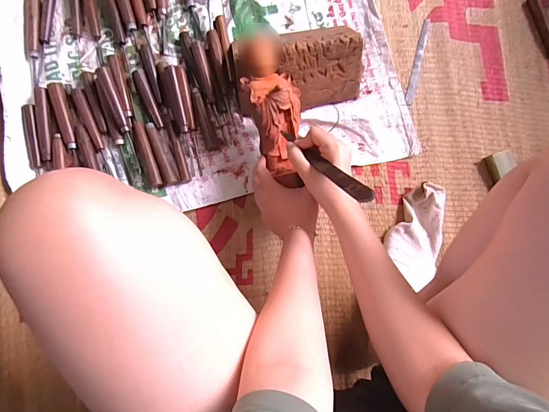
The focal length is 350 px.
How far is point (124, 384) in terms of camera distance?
0.857ft

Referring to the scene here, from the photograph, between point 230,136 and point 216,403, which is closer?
point 216,403

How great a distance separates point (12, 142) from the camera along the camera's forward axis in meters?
0.56

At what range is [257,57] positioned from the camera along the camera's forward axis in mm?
524

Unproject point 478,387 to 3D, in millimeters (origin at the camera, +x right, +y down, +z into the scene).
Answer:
(162, 144, 281)

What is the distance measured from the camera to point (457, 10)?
646 mm

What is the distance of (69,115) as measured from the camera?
0.59 meters

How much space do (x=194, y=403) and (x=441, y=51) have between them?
2.185 ft

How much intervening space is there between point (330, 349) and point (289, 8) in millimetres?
586

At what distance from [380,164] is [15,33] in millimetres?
643

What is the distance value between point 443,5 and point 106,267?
0.71m

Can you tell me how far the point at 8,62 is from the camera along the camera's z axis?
1.844 feet

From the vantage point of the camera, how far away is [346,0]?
2.056 feet

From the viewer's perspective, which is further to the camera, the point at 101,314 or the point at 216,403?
the point at 216,403

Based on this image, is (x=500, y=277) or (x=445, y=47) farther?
(x=445, y=47)

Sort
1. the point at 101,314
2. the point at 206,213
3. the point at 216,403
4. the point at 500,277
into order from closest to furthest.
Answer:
the point at 101,314 → the point at 216,403 → the point at 500,277 → the point at 206,213

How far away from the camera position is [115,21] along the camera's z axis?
0.60 metres

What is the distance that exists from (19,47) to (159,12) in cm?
23.5

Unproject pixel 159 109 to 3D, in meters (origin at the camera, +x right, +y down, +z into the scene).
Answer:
(-0.195, -0.162, 0.598)

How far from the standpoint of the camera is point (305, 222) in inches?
19.89

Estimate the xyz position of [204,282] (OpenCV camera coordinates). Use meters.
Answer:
(-0.060, 0.066, 0.304)

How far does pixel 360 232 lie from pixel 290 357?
0.580ft

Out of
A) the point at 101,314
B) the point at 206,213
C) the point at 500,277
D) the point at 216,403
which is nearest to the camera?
the point at 101,314
